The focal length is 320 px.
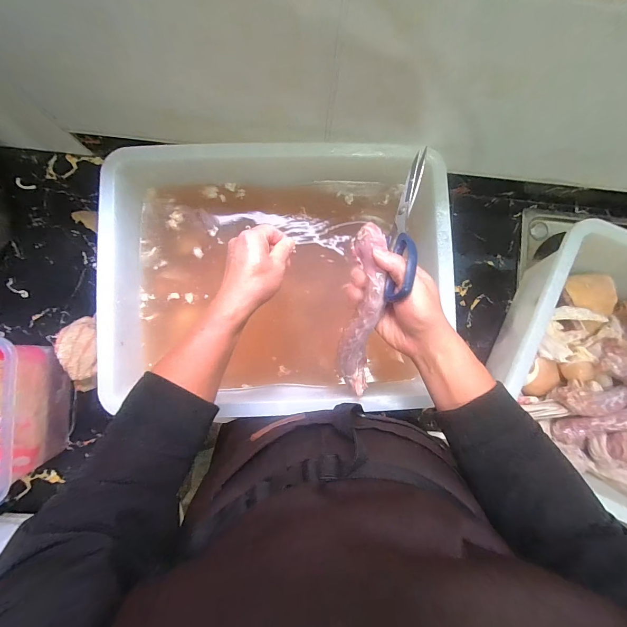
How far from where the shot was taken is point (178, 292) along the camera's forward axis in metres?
0.52

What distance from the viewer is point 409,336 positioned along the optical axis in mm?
356

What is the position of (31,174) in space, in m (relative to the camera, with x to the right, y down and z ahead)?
(-0.475, -0.235, 0.548)

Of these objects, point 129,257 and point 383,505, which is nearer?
point 383,505

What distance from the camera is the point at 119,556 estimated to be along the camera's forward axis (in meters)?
0.23

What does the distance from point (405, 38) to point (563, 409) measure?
0.55 meters

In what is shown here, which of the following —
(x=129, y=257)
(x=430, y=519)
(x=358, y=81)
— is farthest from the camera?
(x=129, y=257)

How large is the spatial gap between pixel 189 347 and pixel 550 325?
57.7 cm

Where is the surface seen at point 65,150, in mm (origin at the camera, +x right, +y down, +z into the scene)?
(-423, -278, 552)

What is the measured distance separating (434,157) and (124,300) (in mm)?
498

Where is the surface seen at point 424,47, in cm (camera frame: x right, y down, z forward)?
(11.1, -26.7, 32.5)

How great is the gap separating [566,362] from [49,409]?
2.739 feet

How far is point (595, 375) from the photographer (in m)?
0.52

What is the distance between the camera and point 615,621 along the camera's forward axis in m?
0.17

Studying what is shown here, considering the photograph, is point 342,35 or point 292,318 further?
point 292,318

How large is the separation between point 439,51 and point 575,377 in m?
0.51

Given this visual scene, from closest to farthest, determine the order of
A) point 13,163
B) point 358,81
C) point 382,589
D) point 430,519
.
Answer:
point 382,589, point 430,519, point 358,81, point 13,163

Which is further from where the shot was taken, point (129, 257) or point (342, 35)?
point (129, 257)

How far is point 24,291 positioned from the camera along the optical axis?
0.56m

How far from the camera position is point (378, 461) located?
288 mm

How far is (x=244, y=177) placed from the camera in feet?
1.70

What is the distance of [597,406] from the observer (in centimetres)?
48.1

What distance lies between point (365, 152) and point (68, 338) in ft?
1.83
